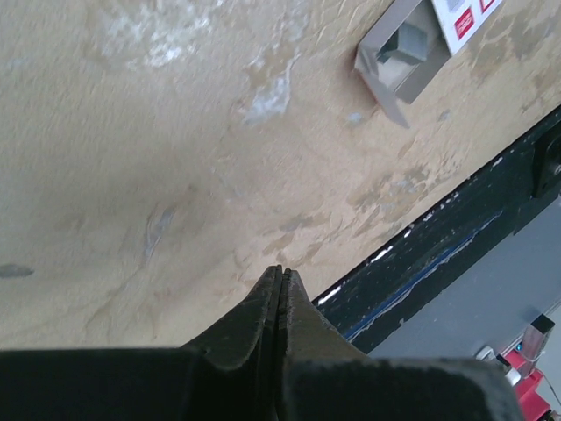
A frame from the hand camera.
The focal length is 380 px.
(1) The spot at [547, 183] and the spot at [130, 134]: which one is nearer to the camera?
Solution: the spot at [130, 134]
(2) Identify whichever of the spot at [378, 126] and the spot at [357, 34] lies farther from the camera.
Solution: the spot at [378, 126]
(3) Pick the farther one: the spot at [309, 198] or the spot at [41, 253].
Solution: the spot at [309, 198]
(4) How much distance separates the camera from the spot at [169, 338] in metres?
Solution: 0.195 metres
